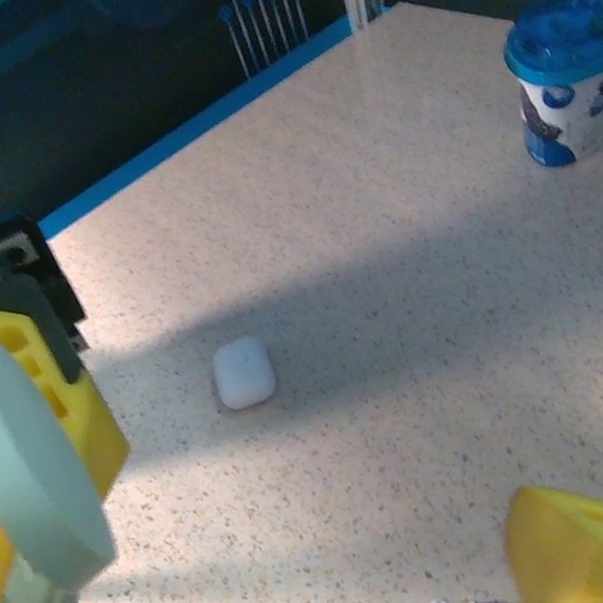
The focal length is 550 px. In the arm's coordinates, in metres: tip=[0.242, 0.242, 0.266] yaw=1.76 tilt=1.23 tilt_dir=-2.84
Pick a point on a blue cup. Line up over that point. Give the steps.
Blue cup: pixel (571, 68)
Spot straight below the gripper: below the image
Gap right in the image ≈ 0.196 m
Gap up in the image ≈ 0.365 m
Image right, in the arm's axes = (cos(yaw), sin(yaw)) = (cos(1.76), sin(1.76)) = (-0.188, 0.982)
Image up, in the arm's axes = (-sin(yaw), cos(yaw)) = (-0.982, -0.188)
Move = gap right × image right + gap up × image up = 0.196 × (-0.188, 0.982) + 0.365 × (-0.982, -0.188) = (-0.395, 0.124) m
New position = tip + move = (0.242, 0.242) + (-0.395, 0.124) = (-0.153, 0.366) m
Distance to move = √((-0.395)² + 0.124²) = 0.414 m
Lined up before moving (within 0.02 m)? 0.414 ≥ 0.02, so no
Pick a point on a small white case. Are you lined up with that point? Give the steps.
Small white case: pixel (244, 374)
Spot straight below the gripper: below the image
Gap right in the image ≈ -0.084 m
Gap up in the image ≈ 0.215 m
Image right, in the arm's axes = (cos(yaw), sin(yaw)) = (cos(1.76), sin(1.76)) = (-0.188, 0.982)
Image up, in the arm's axes = (-sin(yaw), cos(yaw)) = (-0.982, -0.188)
Move = gap right × image right + gap up × image up = -0.084 × (-0.188, 0.982) + 0.215 × (-0.982, -0.188) = (-0.195, -0.123) m
New position = tip + move = (0.242, 0.242) + (-0.195, -0.123) = (0.047, 0.119) m
Distance to move = √((-0.195)² + (-0.123)²) = 0.231 m
Lined up (within 0.02 m)? 0.231 ≥ 0.02, so no
